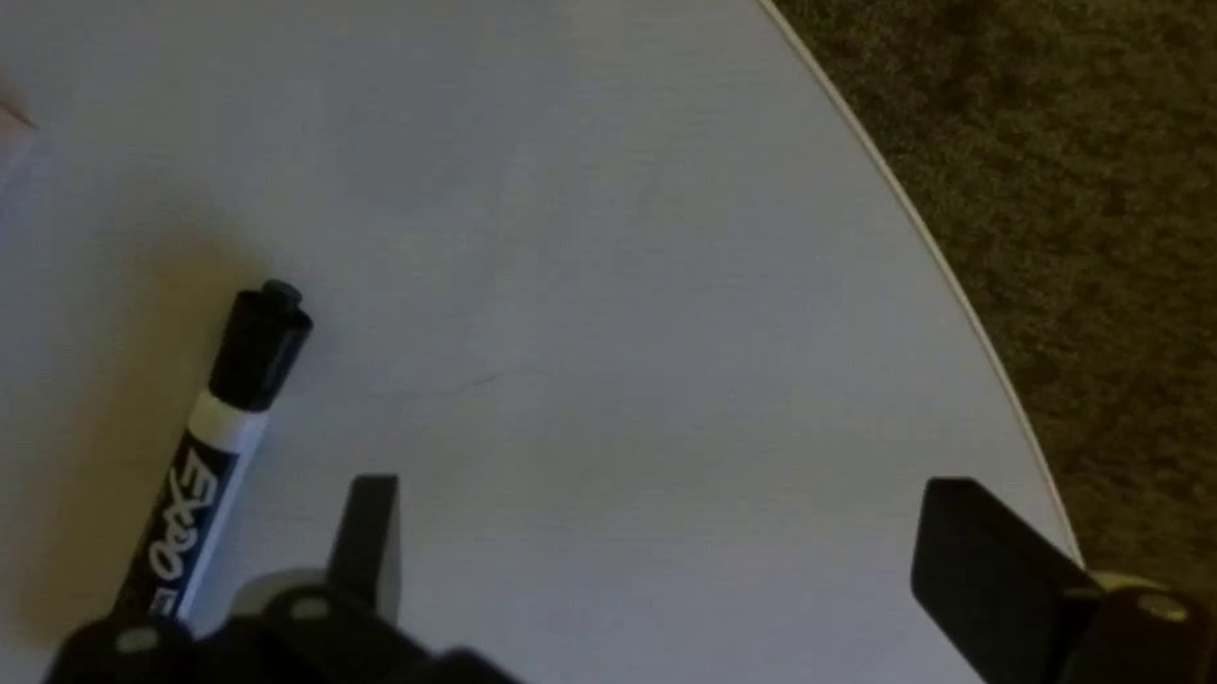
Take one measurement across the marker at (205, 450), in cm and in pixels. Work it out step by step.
Real span ≈ 1.7 cm
Edges: (180, 441), (246, 467)
Span in pixels = √((246 - 180)² + (467 - 441)²) = 71 px
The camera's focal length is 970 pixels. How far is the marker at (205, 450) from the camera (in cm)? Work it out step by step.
Depth = focal length × real span / span in pixels = 970 × 1.7 / 71 = 23.2 cm
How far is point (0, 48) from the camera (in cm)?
20.4
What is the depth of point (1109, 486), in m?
1.27
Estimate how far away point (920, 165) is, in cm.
107.5
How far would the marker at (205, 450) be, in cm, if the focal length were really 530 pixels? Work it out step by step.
Depth = focal length × real span / span in pixels = 530 × 1.7 / 71 = 12.7 cm
